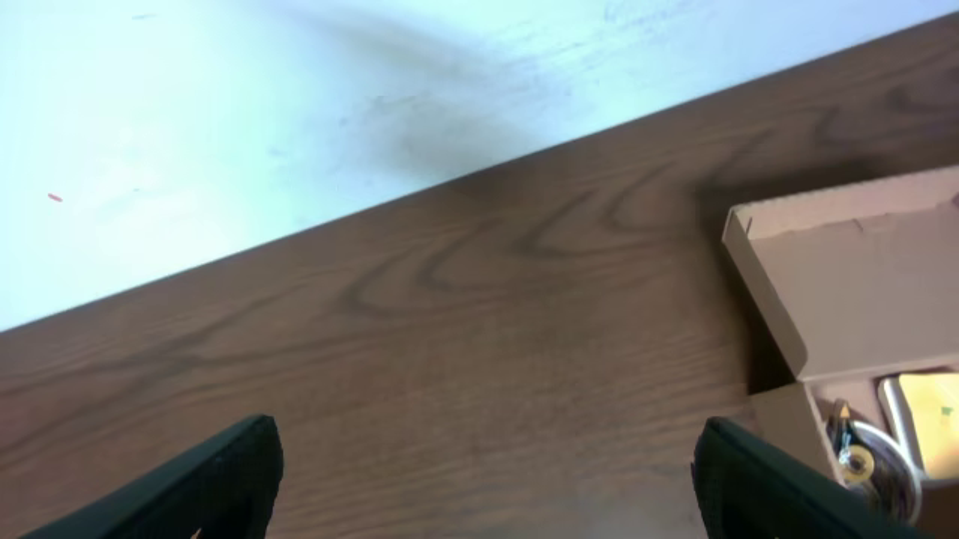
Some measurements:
- the box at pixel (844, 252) depth (centimetres): 40
- the box left-right relation to gripper: right
